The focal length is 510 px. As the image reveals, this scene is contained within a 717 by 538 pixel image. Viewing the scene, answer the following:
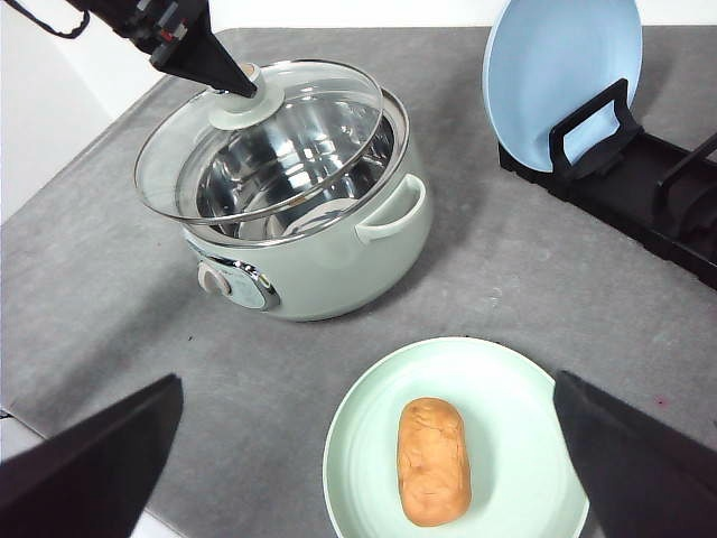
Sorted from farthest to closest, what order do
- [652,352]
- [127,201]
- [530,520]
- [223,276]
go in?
1. [127,201]
2. [223,276]
3. [652,352]
4. [530,520]

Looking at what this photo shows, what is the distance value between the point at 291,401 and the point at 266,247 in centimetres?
15.3

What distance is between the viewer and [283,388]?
0.486 metres

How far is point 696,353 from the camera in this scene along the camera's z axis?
0.405 m

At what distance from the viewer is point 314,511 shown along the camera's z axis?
0.409 metres

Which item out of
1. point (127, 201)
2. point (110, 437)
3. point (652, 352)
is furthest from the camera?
point (127, 201)

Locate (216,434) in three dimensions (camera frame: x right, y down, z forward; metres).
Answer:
(-0.142, 0.156, 0.476)

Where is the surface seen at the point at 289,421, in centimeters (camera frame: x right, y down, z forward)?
(-7.2, 14.1, 46.3)

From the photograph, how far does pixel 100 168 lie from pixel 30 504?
2.909 feet

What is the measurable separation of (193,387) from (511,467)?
1.037ft

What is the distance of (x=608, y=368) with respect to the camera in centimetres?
41.7

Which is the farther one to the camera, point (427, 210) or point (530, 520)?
point (427, 210)

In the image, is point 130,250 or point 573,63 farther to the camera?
point 130,250

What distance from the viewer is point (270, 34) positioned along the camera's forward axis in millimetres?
991

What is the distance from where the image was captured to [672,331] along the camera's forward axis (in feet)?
1.383

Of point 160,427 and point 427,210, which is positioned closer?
point 160,427

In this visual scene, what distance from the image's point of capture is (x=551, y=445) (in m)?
0.386

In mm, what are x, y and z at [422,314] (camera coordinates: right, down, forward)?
(54, 46, 497)

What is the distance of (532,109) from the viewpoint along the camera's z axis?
1.730 ft

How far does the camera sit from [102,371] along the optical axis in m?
0.562

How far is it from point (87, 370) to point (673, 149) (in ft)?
2.188

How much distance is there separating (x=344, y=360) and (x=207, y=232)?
0.174 m

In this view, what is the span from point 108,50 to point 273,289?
4.040 ft
